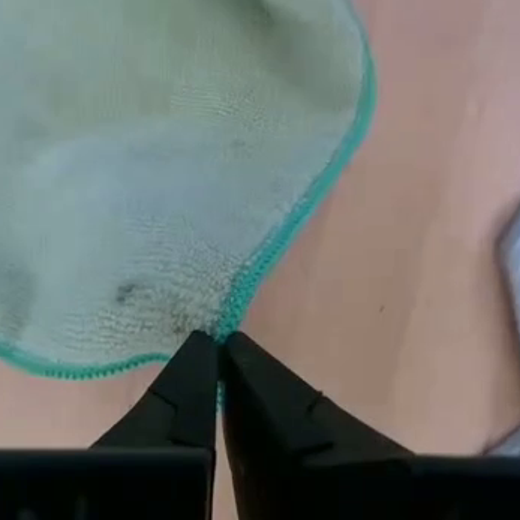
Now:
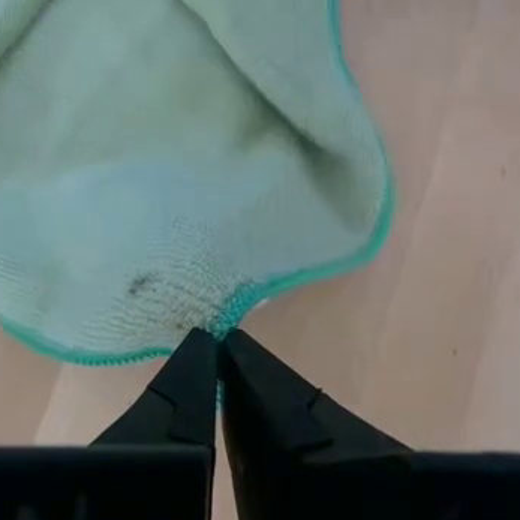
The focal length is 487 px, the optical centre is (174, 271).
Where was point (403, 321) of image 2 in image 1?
[327, 278]
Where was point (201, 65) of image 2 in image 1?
out of view
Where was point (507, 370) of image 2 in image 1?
[435, 324]
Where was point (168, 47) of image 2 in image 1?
out of view
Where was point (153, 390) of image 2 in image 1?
on the gripper
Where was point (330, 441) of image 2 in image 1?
on the gripper
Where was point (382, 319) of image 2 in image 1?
[304, 278]
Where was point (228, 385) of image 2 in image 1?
on the gripper
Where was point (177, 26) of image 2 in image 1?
out of view
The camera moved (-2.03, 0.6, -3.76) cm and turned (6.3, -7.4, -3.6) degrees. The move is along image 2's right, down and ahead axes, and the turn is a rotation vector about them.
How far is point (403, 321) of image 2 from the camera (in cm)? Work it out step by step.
Match in image 1: (327, 278)
Lens distortion: small
Without the rotation = (327, 278) rotated by (-6.3, 7.4, 3.6) degrees = (399, 346)
Shift in y = 346 - 321 = 25 px
Pixels from centre = 346 - 271 = 75 px
Depth = (focal length × move down - pixels from centre × move ahead) / shift = (487 × 0.6 - 75 × (-3.76)) / 25 = (292.2 - (-282)) / 25 = 574.2 / 25 = 23.0 cm
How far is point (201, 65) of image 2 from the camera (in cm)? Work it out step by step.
Match in image 1: out of view, so can't triangulate
Depth ≈ 23.4 cm
